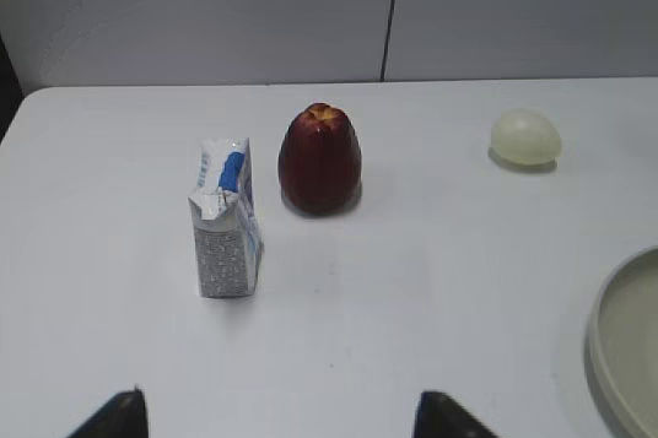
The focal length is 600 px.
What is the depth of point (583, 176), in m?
0.502
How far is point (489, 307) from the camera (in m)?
0.411
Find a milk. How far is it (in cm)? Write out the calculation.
Position in the image: (227, 221)
Edge pixels: (215, 142), (234, 297)
Size in pixels = √((234 - 215)² + (297 - 142)²) = 156 px
Actual size ≈ 10.4 cm
Depth = focal length · actual size / size in pixels = 600 · 10.4 / 156 = 40.0 cm
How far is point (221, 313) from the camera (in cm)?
40.7
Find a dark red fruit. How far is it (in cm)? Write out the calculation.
Position in the image: (321, 157)
Edge pixels: (319, 103), (319, 216)
Size in pixels = 216 - 103 = 113 px
Actual size ≈ 8.4 cm
Depth = focal length · actual size / size in pixels = 600 · 8.4 / 113 = 44.6 cm
